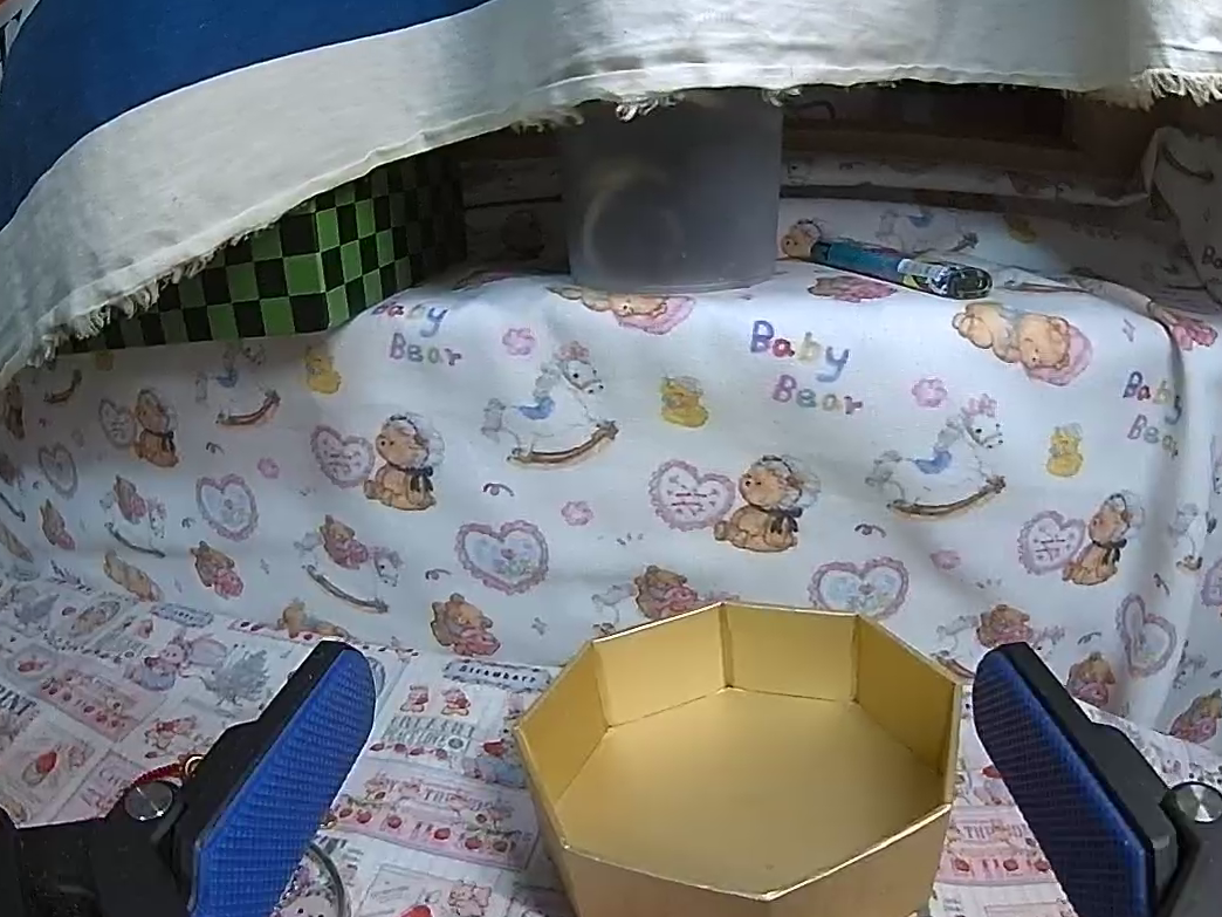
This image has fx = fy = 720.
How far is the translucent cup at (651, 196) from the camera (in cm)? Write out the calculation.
Physical size ≈ 7.5 cm
Edges: (564, 203), (781, 186)
Apparent size = √((781 - 564)² + (203 - 186)²) = 218 px
Depth = focal length · physical size / apparent size = 720 · 7.5 / 218 = 24.8 cm
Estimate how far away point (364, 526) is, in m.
0.26
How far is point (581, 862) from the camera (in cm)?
14.2
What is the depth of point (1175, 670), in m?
0.22
